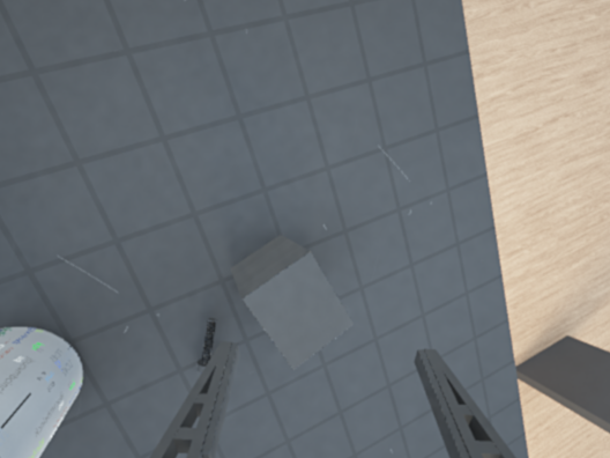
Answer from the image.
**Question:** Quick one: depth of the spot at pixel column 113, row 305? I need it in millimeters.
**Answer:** 188

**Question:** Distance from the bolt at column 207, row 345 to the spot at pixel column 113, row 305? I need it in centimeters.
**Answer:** 7

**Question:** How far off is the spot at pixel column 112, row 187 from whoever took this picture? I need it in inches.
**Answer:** 7

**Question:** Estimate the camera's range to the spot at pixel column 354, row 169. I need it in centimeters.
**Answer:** 23

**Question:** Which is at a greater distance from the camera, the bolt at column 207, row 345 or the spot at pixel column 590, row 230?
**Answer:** spot at pixel column 590, row 230

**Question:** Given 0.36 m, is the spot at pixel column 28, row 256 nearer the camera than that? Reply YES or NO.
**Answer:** YES

